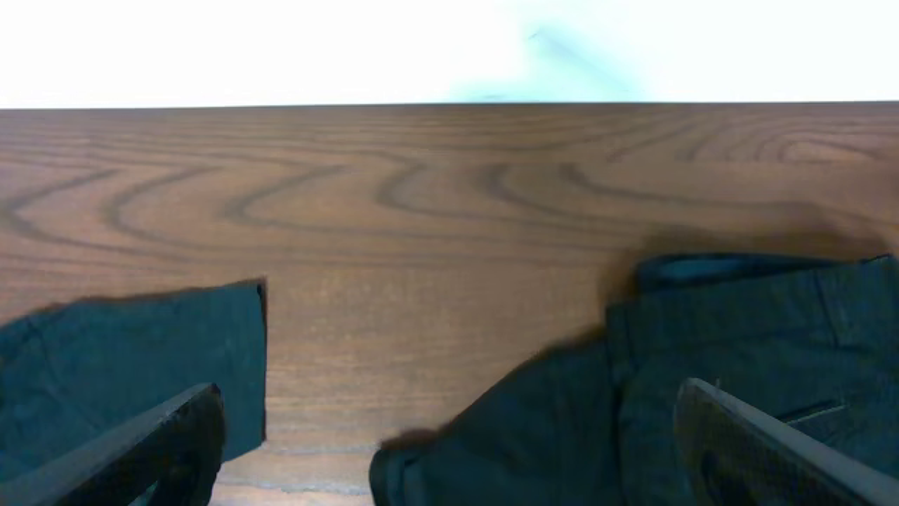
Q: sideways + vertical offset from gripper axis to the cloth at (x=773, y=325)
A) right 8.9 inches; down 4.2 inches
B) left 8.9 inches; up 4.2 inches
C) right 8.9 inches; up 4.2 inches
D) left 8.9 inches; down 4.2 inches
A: A) right 8.9 inches; down 4.2 inches
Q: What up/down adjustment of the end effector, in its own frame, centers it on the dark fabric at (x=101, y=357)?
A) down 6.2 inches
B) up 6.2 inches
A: A) down 6.2 inches
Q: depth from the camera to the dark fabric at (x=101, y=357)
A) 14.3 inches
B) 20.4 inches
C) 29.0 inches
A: A) 14.3 inches
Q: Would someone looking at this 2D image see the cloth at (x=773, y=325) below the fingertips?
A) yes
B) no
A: B) no
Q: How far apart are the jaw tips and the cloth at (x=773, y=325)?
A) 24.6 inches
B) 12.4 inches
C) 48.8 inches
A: B) 12.4 inches
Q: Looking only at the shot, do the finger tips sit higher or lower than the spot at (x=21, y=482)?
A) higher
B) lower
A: A) higher
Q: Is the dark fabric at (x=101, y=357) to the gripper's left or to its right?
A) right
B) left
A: B) left
